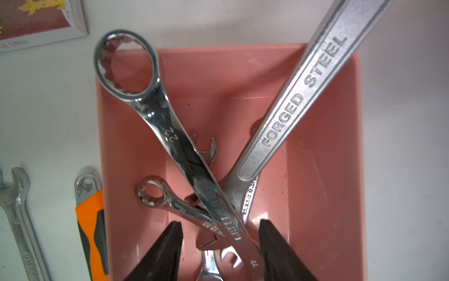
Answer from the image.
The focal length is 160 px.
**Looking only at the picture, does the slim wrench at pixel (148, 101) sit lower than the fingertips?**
no

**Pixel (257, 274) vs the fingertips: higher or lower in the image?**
lower

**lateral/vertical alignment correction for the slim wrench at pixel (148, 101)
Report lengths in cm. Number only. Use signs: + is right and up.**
(-4.1, 6.6)

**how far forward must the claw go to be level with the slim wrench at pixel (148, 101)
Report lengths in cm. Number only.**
2.4

